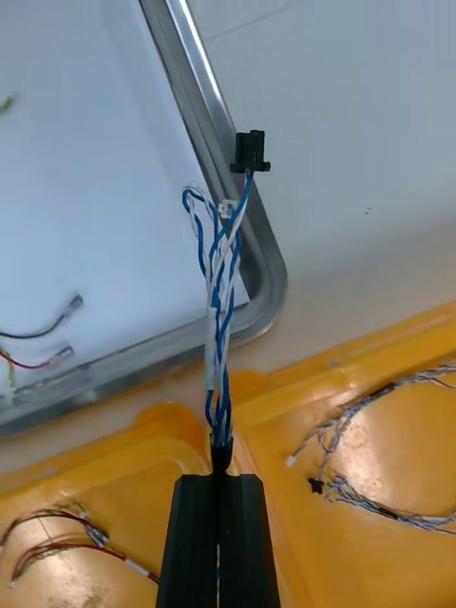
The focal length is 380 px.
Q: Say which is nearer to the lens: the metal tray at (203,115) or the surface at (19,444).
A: The metal tray at (203,115) is closer to the camera.
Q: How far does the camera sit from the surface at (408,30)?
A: The camera is 9.6 in from the surface at (408,30).
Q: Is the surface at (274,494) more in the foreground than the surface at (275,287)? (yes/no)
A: No.
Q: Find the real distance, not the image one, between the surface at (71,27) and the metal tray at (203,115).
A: It's about 3.9 in.
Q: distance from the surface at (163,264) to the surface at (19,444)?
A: I'd say 7.0 in.
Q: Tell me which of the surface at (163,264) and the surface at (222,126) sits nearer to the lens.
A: I'd say the surface at (222,126).
